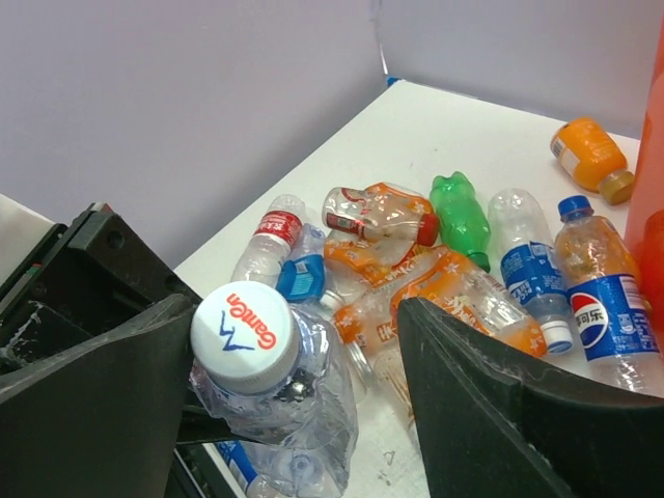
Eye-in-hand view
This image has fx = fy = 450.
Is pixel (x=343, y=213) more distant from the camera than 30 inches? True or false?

false

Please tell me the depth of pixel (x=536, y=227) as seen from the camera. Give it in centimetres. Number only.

53.6

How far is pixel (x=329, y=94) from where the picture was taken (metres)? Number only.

0.877

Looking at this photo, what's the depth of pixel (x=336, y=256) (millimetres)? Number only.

599

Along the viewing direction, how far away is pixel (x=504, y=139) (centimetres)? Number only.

72.5

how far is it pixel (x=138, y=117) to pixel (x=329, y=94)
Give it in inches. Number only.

14.8

